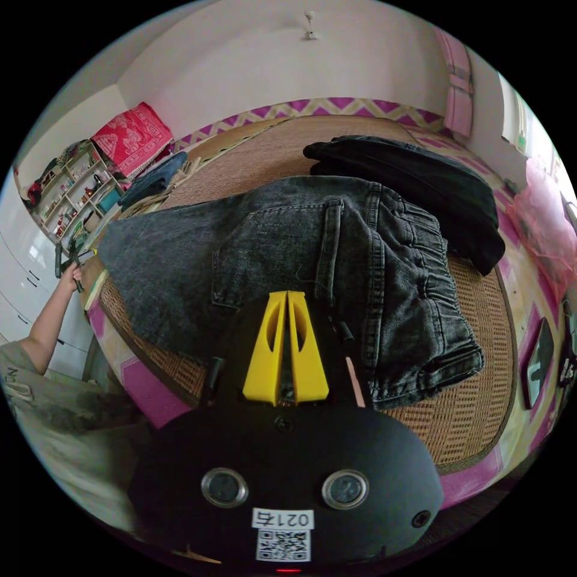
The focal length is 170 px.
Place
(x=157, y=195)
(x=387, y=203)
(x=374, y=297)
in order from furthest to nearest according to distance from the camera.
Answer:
(x=157, y=195), (x=387, y=203), (x=374, y=297)

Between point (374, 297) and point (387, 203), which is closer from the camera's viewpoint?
point (374, 297)

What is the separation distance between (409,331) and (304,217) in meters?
0.198

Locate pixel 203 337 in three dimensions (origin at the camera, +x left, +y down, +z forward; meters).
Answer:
(0.116, 0.058, 0.207)

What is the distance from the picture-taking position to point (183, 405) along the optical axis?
18.6cm

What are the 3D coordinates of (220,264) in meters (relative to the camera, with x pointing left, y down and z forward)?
(0.107, -0.045, 0.247)

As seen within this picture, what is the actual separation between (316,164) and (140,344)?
0.515 m

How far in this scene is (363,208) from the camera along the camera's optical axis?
219 mm

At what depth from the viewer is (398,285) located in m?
0.155

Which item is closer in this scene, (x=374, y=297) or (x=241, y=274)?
(x=374, y=297)

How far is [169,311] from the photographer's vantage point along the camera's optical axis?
239 millimetres

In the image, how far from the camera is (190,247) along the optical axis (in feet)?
1.045

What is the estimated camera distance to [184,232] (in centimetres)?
35.5

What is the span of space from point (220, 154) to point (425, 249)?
41.79 inches

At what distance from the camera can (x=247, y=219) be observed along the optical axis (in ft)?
0.887

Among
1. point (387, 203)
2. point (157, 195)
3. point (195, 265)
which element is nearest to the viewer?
point (387, 203)

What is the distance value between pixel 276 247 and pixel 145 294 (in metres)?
0.282

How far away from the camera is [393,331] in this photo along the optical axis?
14.4 centimetres

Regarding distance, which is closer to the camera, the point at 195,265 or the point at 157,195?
the point at 195,265

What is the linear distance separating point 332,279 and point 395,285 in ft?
0.221

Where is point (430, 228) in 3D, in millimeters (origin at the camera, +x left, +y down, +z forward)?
(-202, -94, 186)

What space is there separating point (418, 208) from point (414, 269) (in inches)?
5.04

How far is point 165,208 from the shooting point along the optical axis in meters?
0.488
